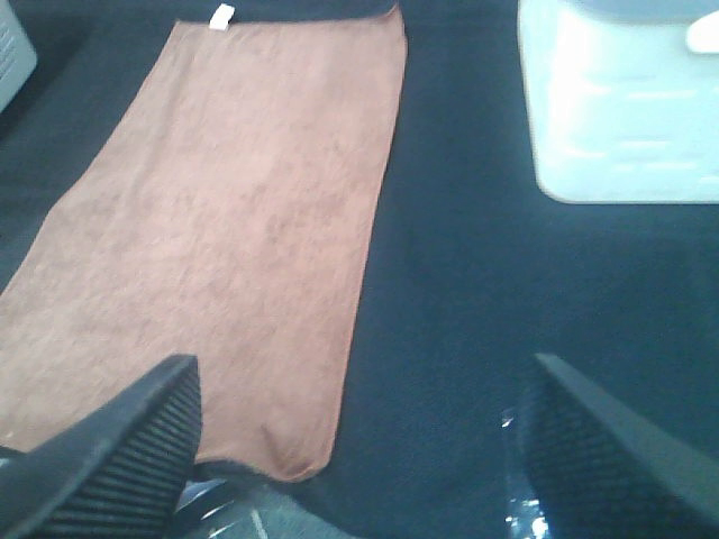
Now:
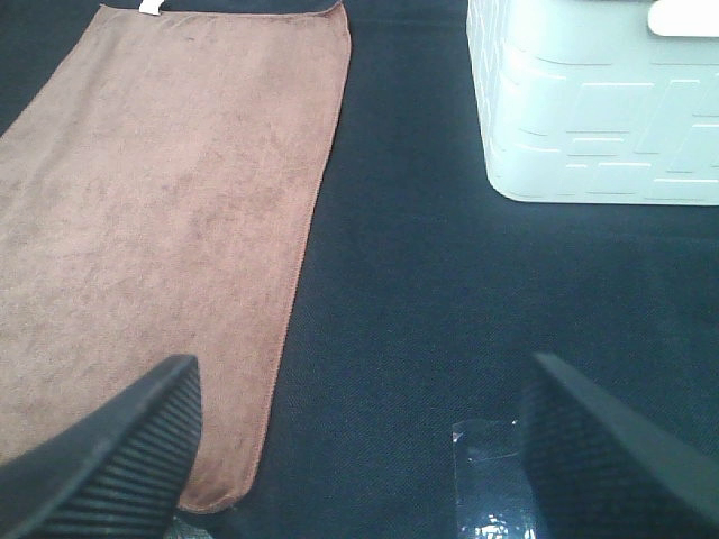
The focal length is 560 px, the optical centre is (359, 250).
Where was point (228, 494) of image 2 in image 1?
[310, 466]
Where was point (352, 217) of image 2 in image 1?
[409, 220]
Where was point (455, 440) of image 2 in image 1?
[505, 425]
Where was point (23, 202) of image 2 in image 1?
[123, 212]
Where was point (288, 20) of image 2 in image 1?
[346, 28]
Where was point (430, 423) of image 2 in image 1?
[484, 409]
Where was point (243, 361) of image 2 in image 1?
[317, 352]
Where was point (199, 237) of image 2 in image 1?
[274, 242]
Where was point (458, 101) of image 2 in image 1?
[510, 103]
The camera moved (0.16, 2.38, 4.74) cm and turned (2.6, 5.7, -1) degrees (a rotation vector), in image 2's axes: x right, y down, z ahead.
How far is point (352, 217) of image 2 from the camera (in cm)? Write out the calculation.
Same point in image 1: (409, 220)
Lens distortion: small
With the camera's turn undone = (409, 220) rotated by (-2.6, -5.7, 1) degrees = (353, 246)
Disparity in y = 246 - 217 = 29 px
Pixels from centre = 246 - 250 = -4 px
Depth = (focal length × move down - pixels from centre × move ahead) / disparity = (560 × 2.38 - (-4) × 4.74) / 29 = (1332.8 - (-18.96)) / 29 = 1351.76 / 29 = 46.6 cm
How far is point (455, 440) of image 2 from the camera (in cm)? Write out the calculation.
Same point in image 1: (505, 425)
Lens distortion: small
With the camera's turn undone = (505, 425) rotated by (-2.6, -5.7, 1) degrees = (445, 451)
Disparity in y = 451 - 440 = 11 px
Pixels from centre = 451 - 250 = 201 px
Depth = (focal length × move down - pixels from centre × move ahead) / disparity = (560 × 2.38 - 201 × 4.74) / 11 = (1332.8 - 952.74) / 11 = 380.06 / 11 = 34.6 cm
